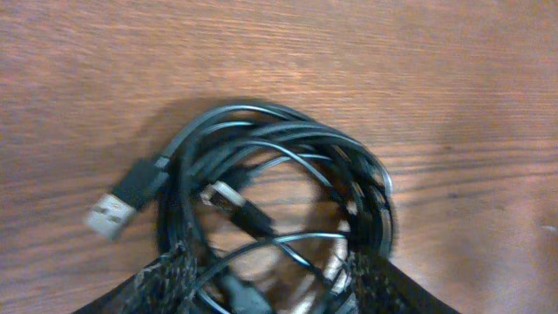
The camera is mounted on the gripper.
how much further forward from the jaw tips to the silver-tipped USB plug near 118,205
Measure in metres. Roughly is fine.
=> 0.02
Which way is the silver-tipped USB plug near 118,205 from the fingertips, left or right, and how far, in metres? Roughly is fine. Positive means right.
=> -0.06
